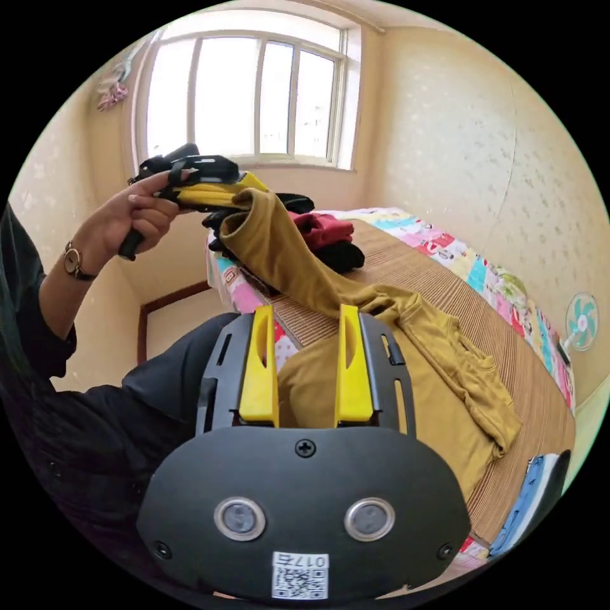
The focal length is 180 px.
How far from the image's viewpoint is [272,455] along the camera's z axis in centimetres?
4.4

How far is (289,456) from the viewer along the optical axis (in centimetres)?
4.3

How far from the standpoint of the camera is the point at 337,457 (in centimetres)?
4.3

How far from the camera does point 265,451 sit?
44mm

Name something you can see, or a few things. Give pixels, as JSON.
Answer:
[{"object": "striped mat", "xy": [483, 318]}, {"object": "wall", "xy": [457, 146]}, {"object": "sleeve", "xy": [279, 254]}]

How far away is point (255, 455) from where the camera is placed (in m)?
0.043
